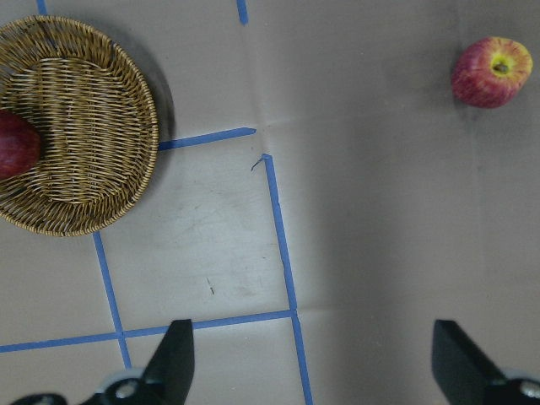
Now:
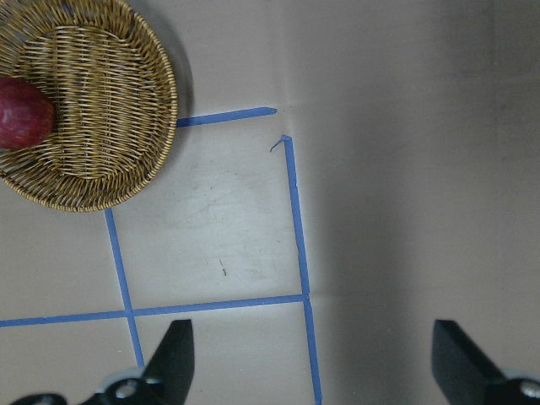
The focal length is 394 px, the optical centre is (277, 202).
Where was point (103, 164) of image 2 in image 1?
[89, 188]
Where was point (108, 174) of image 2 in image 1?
[95, 198]
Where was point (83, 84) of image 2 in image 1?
[68, 113]
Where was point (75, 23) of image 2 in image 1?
[59, 55]
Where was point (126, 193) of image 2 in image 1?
[112, 216]
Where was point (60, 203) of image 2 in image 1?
[48, 229]
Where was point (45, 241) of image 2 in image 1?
[36, 267]
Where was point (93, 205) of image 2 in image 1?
[80, 229]
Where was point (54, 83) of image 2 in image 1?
[40, 112]
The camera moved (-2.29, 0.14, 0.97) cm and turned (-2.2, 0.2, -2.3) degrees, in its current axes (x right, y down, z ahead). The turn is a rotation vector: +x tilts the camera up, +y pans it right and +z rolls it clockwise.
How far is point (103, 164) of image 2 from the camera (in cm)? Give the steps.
Match in image 1: (89, 188)
Lens distortion: small
With the camera's turn undone = (89, 188) rotated by (2.2, -0.2, 2.3) degrees = (88, 165)
Parallax in x = 88 − 103 = -15 px
Pixels from centre = 88 − 277 = -189 px
Depth = (focal length × move right − pixels from centre × move ahead) ÷ parallax = (394 × (-2.29) − (-189) × 0.97) ÷ (-15) = (-902.26 − (-183.33)) ÷ (-15) = -718.93 ÷ (-15) = 47.9 cm
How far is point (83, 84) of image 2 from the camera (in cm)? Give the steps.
Match in image 1: (68, 113)
Lens distortion: small
With the camera's turn undone = (68, 113) rotated by (2.2, -0.2, 2.3) degrees = (68, 88)
Parallax in x = 68 − 83 = -15 px
Pixels from centre = 68 − 277 = -209 px
Depth = (focal length × move right − pixels from centre × move ahead) ÷ parallax = (394 × (-2.29) − (-209) × 0.97) ÷ (-15) = (-902.26 − (-202.73)) ÷ (-15) = -699.53 ÷ (-15) = 46.6 cm
